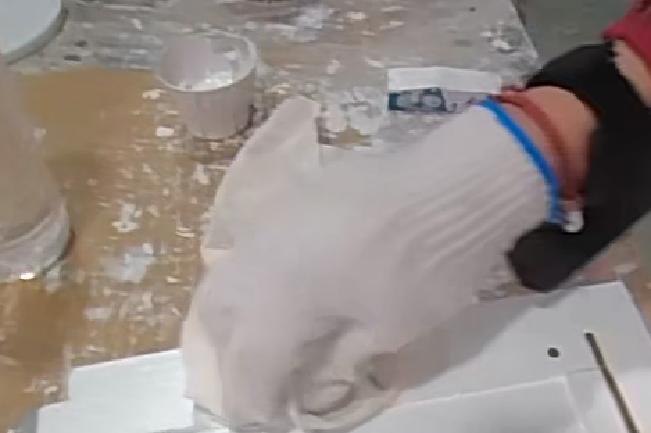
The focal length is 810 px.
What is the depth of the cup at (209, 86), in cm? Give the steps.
Endpoints: (208, 31), (208, 141)
True size ≈ 7.3 cm
Size in pixels = 141 - 31 = 110 px
Depth = focal length × true size / size in pixels = 810 × 7.3 / 110 = 53.8 cm
